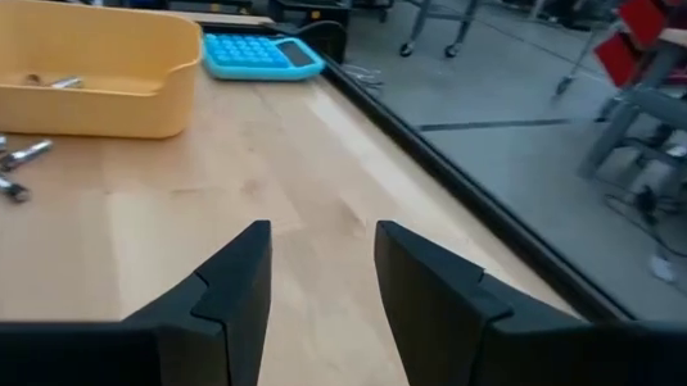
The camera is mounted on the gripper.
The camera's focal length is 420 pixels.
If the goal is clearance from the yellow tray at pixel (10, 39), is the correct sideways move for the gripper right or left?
right
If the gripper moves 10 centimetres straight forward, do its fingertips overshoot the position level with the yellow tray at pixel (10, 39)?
no
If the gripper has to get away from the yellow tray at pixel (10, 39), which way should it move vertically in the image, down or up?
down
